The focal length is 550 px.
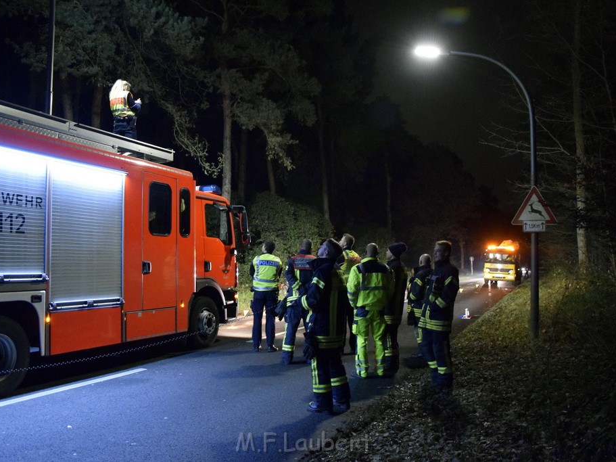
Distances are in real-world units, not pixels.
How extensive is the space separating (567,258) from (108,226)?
56.9 ft

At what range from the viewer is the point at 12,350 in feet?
21.9

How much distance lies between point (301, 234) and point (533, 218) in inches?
509

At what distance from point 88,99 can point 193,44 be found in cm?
834

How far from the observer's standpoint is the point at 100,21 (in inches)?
588

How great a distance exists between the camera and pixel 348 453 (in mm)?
4632

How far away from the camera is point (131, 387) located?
714 centimetres

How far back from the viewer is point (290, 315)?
833 centimetres

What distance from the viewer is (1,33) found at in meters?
16.8

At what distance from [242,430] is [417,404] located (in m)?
1.88

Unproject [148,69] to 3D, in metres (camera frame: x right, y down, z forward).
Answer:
(-4.72, -4.78, 16.26)

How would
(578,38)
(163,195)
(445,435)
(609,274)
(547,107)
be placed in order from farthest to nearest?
(547,107) > (578,38) > (163,195) > (609,274) > (445,435)

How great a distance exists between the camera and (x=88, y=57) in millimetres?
14796

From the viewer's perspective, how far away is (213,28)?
63.6ft

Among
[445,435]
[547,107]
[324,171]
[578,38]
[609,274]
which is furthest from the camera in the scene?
[324,171]

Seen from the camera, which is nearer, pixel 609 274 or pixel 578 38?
pixel 609 274

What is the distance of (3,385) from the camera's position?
6.58 metres

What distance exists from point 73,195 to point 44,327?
181cm

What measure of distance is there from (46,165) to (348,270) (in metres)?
4.82

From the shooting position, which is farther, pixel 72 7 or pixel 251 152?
pixel 251 152

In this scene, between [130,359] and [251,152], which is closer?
[130,359]

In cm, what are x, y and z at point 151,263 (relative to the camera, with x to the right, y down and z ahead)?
(-247, 51, 864)

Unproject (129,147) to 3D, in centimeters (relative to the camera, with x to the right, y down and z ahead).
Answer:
(-280, -131, 861)
